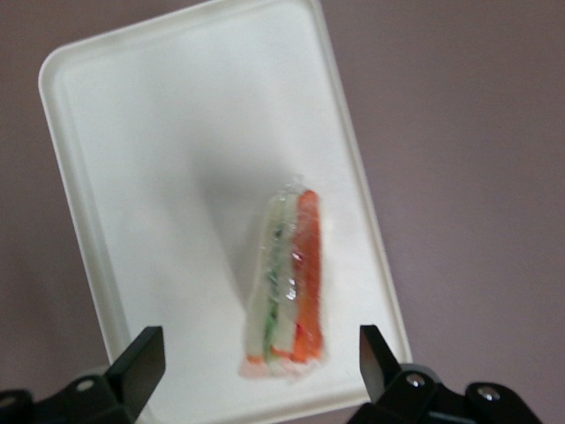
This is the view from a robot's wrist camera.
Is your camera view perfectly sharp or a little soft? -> A little soft.
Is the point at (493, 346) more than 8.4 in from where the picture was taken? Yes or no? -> Yes
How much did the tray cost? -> Can't tell from the photo.
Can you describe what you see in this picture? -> A clear-wrapped item with white, green and orange layers, resembling a sandwich, lies on a white tray on a brownish-purple surface, with two black gripper fingers at the bottom of the view.
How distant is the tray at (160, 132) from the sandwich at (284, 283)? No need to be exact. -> 7 in
